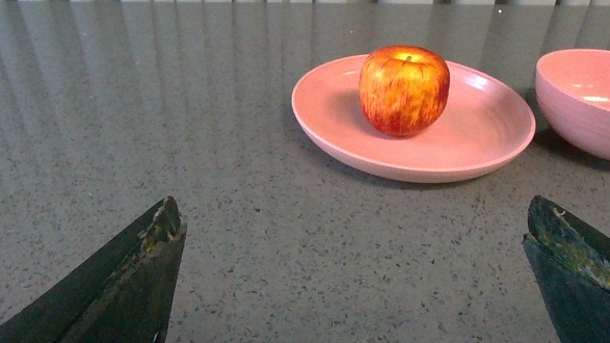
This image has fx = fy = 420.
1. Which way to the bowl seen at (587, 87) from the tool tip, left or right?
Right, I think.
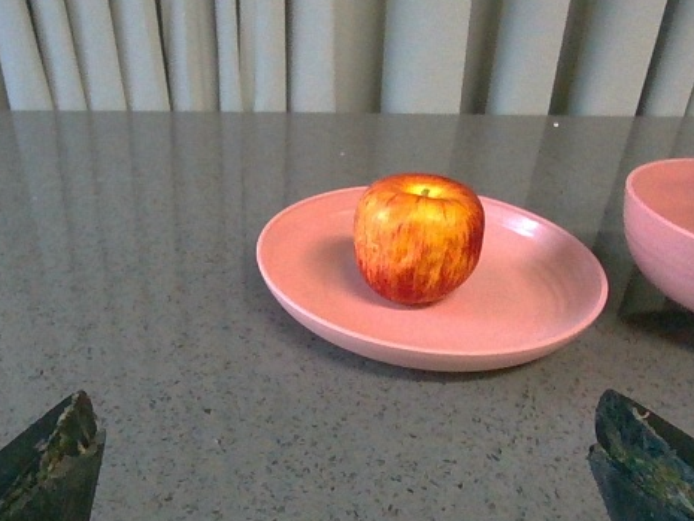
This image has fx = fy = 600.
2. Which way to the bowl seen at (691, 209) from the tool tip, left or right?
Right, I think.
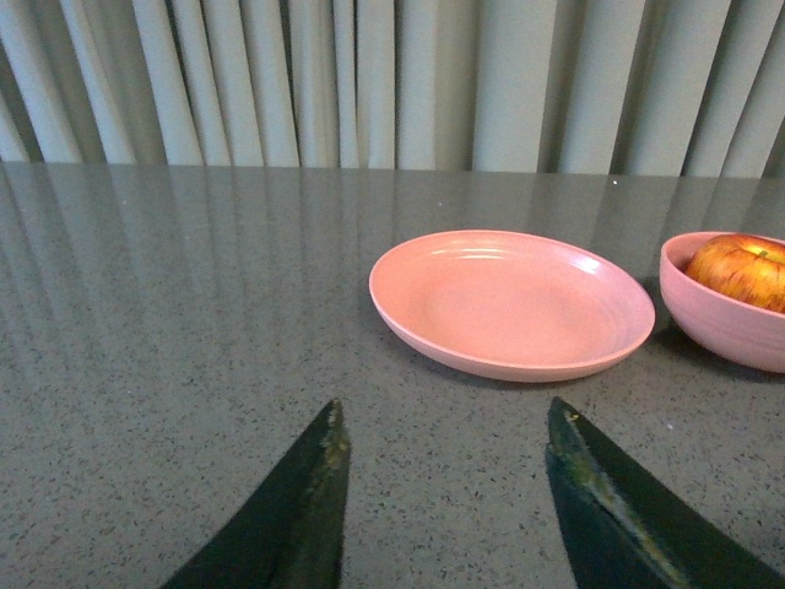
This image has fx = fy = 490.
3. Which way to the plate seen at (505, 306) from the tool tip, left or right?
Right, I think.
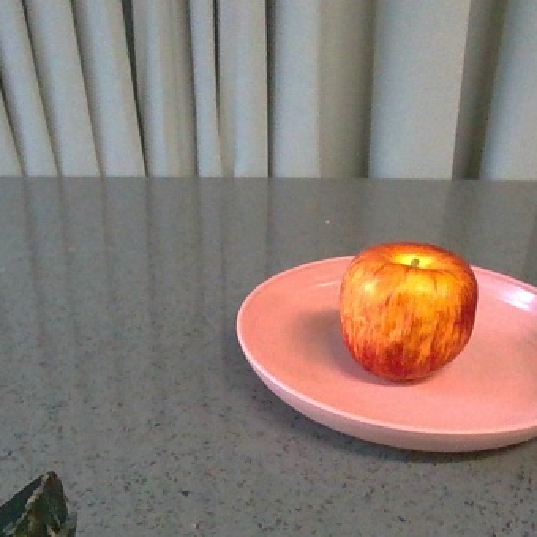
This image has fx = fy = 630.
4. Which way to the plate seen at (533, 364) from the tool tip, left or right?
Right, I think.
